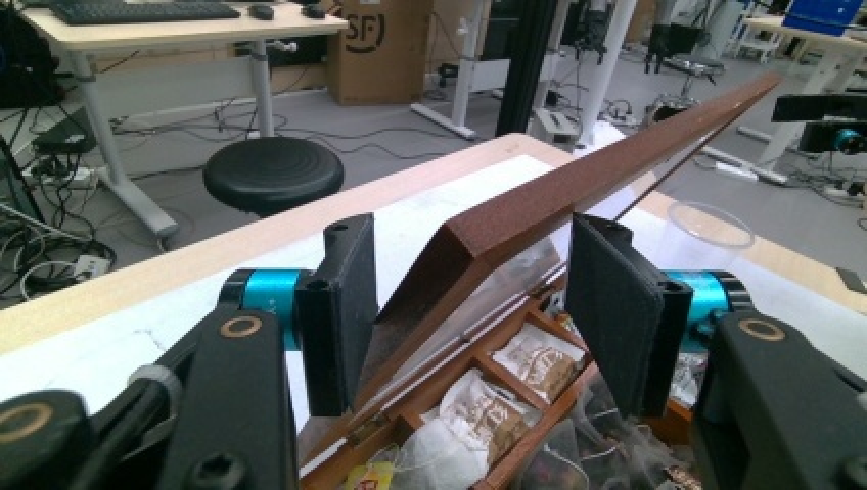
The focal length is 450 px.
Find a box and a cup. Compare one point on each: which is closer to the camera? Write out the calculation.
Box: pixel (377, 52), depth ≈ 246.0 cm
Cup: pixel (706, 239), depth ≈ 36.7 cm
Depths: 36.7 < 246.0
Answer: cup
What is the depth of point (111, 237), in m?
1.471
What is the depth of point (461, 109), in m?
2.362
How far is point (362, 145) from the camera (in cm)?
221.4
